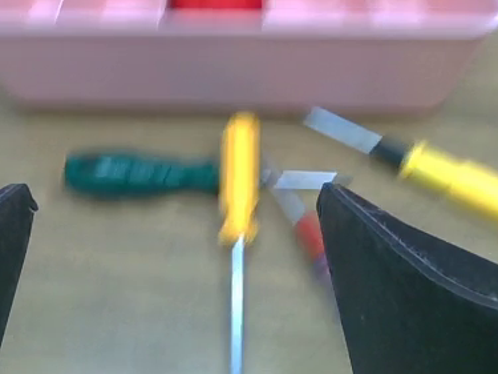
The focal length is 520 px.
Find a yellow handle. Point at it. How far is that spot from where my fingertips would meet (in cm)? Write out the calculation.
Where the fingertips would meet: pixel (172, 197), depth ≈ 14.9 cm
Yellow handle: pixel (490, 192), depth ≈ 27.3 cm
Ahead = object depth − fingertip depth = 27.3 − 14.9 = 12.4 cm
Right of the fingertips ≈ 16.3 cm
Down from the fingertips ≈ 1.3 cm
Distance = √(ahead² + right² + down²) = √(12.4² + 16.3² + 1.3²) = 20.5 cm
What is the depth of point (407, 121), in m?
0.32
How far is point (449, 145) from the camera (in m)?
0.31
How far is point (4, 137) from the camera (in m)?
0.33
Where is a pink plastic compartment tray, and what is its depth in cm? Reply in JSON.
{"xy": [425, 4], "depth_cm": 36.4}
